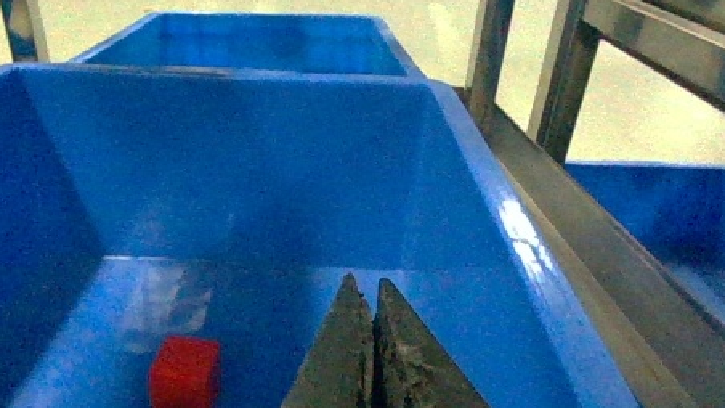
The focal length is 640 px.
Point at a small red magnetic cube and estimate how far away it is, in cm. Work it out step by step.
Position in the image: (186, 367)
Edges: (149, 374), (219, 384)
Apparent size = √((219 - 149)² + (384 - 374)²) = 71 px
Actual size ≈ 4.4 cm
Distance from the camera = focal length · actual size / apparent size = 640 · 4.4 / 71 = 39.7 cm
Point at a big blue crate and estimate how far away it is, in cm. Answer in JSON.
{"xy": [119, 227], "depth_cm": 55.4}
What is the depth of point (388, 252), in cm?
54.8
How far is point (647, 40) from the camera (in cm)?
68.3
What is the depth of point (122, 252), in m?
0.562
